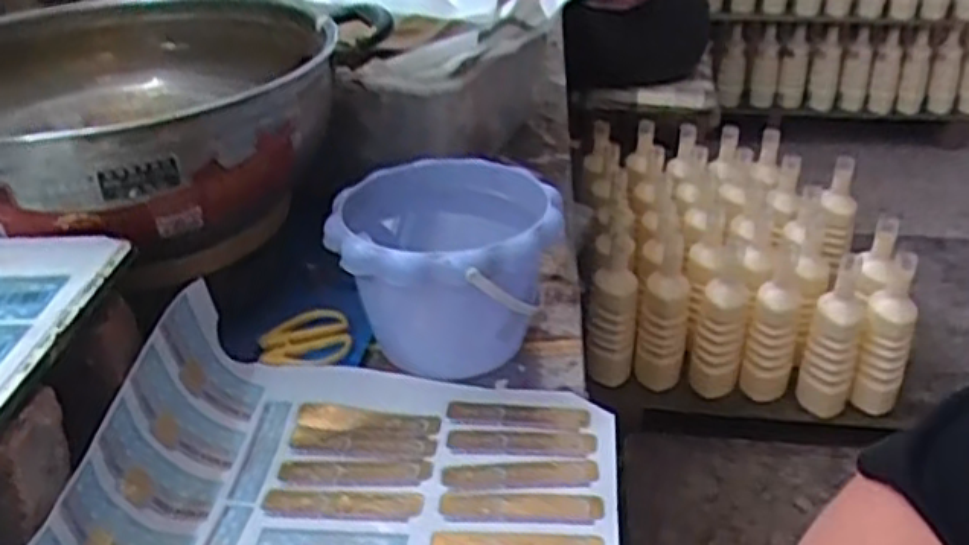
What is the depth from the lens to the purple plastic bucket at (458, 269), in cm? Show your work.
Edges: (322, 229), (563, 229)
Actual size parallel to the image plane ≈ 17.1 cm
Size in pixels = 563 - 322 = 241 px
Focal length ≈ 900 px
Distance from the camera = focal length * actual size / size in pixels = 900 * 17.1 / 241 = 63.9 cm
